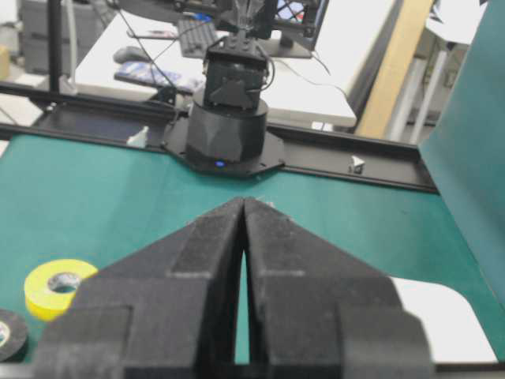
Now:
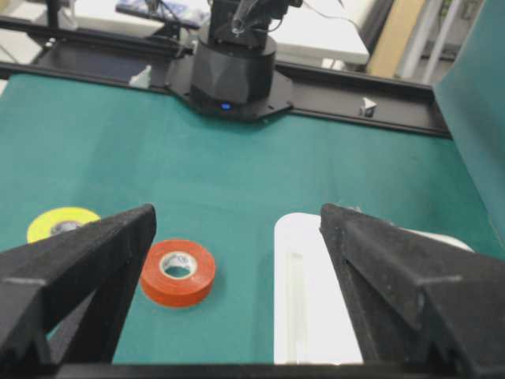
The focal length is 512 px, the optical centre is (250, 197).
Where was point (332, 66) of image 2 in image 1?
[321, 128]
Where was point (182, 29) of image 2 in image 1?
[178, 95]
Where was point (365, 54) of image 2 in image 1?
[353, 117]
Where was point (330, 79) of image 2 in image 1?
[319, 139]
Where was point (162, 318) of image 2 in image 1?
hidden
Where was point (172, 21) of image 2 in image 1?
[168, 87]
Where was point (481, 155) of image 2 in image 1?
[468, 208]
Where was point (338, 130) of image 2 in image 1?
[328, 186]
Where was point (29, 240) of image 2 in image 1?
[26, 290]
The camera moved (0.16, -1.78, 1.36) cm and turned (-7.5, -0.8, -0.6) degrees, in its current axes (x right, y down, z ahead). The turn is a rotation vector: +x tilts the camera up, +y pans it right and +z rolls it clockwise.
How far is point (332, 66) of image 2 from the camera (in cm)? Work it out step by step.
Same point in image 1: (321, 128)
Lens distortion: small
Without the rotation = (321, 128) rotated by (7.5, 0.8, 0.6) degrees = (331, 59)
Disparity in y = 59 − 66 = -7 px, too small to triangulate
Estimated depth ≈ 118.7 cm
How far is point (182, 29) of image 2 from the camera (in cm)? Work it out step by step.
Same point in image 1: (178, 95)
Lens distortion: small
Without the rotation = (178, 95) rotated by (7.5, 0.8, 0.6) degrees = (184, 23)
Disparity in y = 23 − 29 = -6 px, too small to triangulate
Estimated depth ≈ 100.8 cm
